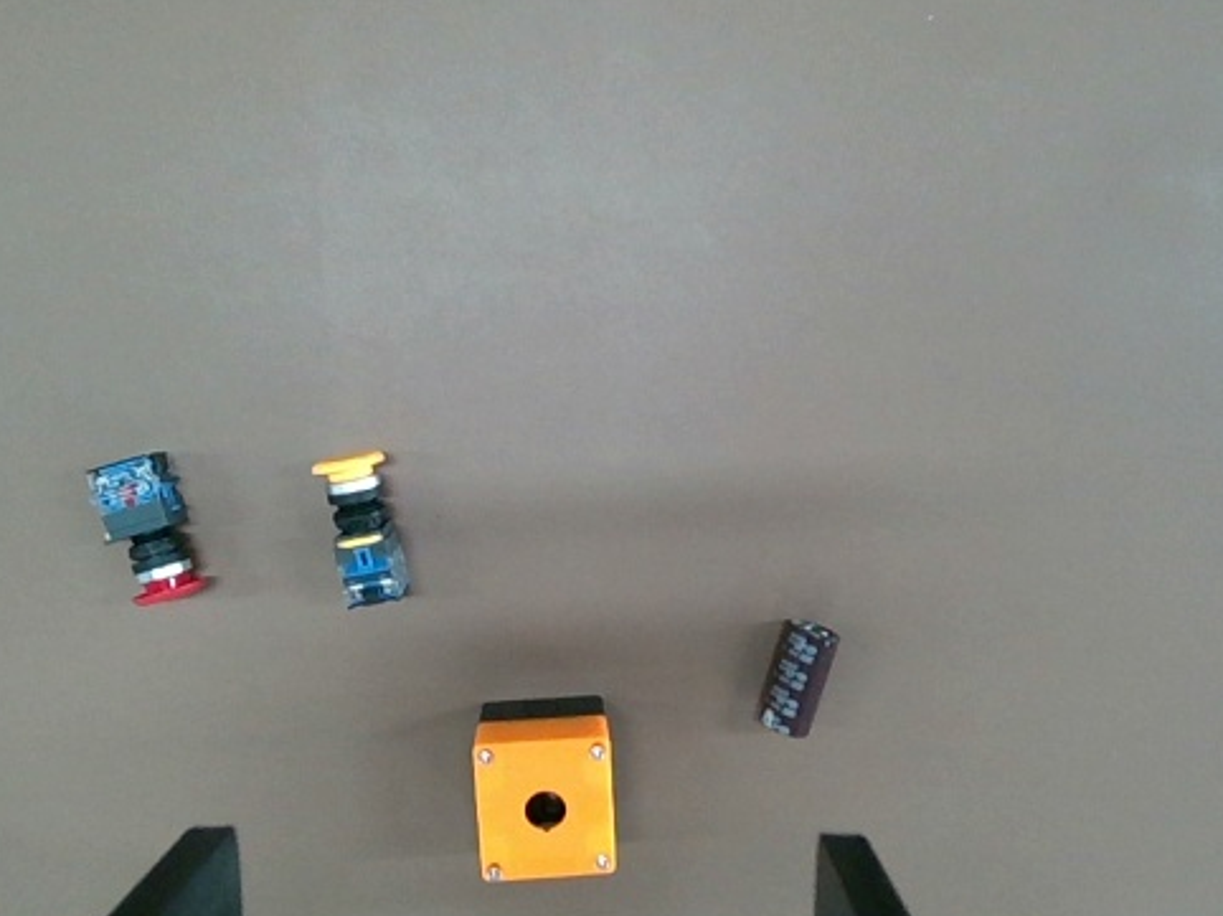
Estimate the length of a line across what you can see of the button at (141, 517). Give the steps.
True span ≈ 7.8 cm
Edges: (125, 460), (167, 602)
Span in pixels = sqrt((167 - 125)^2 + (602 - 460)^2) = 148 px
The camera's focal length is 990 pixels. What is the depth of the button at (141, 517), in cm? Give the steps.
Depth = focal length * true span / span in pixels = 990 * 7.8 / 148 = 52.2 cm
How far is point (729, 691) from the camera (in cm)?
57.9
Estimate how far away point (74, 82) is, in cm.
50.3
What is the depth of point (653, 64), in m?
0.517
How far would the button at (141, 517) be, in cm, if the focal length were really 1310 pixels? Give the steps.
Depth = focal length * true span / span in pixels = 1310 * 7.8 / 148 = 69.0 cm
